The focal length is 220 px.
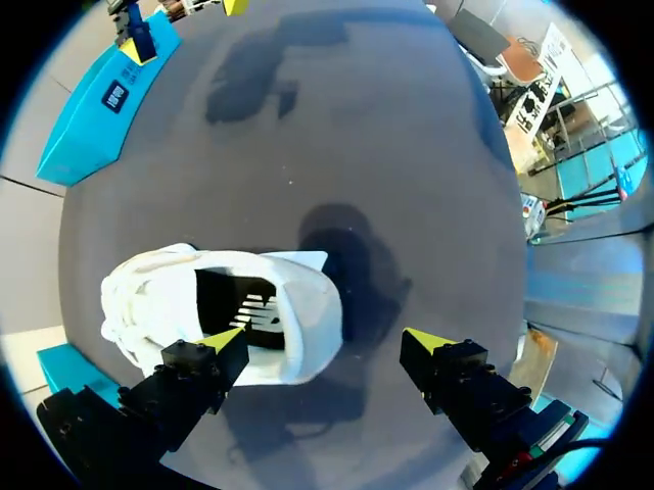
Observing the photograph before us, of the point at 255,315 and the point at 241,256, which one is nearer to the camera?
the point at 241,256

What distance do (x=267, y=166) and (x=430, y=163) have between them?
0.18 metres

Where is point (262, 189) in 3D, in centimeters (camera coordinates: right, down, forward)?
(-6.5, -6.3, 21.0)

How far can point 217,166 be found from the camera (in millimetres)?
212

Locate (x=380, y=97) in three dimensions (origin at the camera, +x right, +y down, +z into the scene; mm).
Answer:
(70, -193, 217)

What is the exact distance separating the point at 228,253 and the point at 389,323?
161 mm

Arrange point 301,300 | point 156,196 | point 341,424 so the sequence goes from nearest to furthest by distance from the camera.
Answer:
point 301,300
point 341,424
point 156,196

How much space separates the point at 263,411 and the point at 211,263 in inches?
7.70

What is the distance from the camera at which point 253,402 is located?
0.19m

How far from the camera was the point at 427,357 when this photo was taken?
7.4 centimetres

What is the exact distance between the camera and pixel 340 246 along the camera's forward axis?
0.20 m

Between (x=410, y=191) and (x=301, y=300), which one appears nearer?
(x=301, y=300)

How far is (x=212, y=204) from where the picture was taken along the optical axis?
0.21 m

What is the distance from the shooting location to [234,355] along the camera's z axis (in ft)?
0.28

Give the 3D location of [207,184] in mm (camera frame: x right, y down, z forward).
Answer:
(-133, -75, 211)

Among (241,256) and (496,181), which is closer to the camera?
(241,256)

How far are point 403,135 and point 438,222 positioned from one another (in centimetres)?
10.7

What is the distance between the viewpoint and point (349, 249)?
20.5cm

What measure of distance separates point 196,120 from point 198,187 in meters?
0.11

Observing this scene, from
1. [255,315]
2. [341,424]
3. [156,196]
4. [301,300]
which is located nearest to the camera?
[301,300]

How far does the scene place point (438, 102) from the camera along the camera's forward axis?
216mm

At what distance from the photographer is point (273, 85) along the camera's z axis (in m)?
0.22

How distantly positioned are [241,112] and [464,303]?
13.75 inches
